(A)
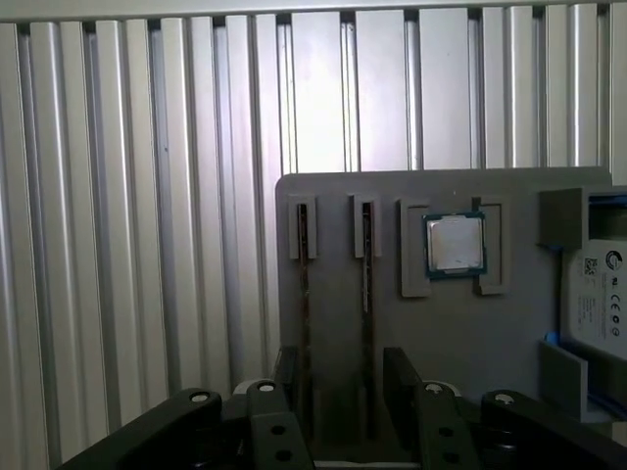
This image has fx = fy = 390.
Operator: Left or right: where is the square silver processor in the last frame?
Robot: Right
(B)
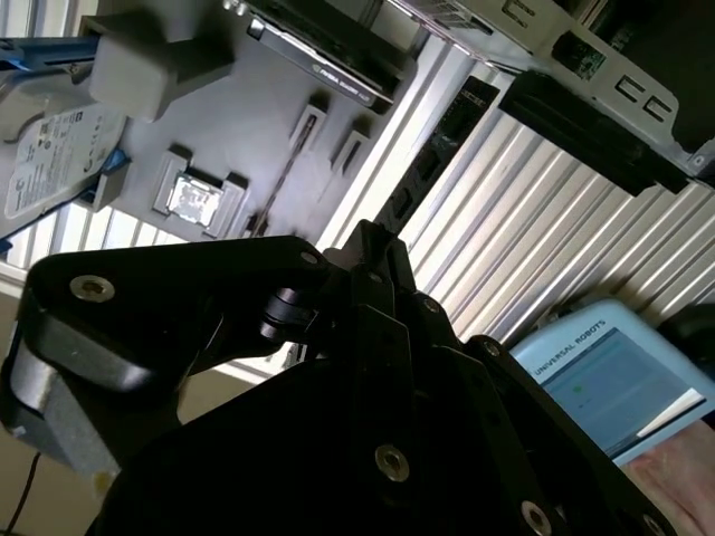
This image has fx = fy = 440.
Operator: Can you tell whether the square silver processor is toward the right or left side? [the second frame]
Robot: Left
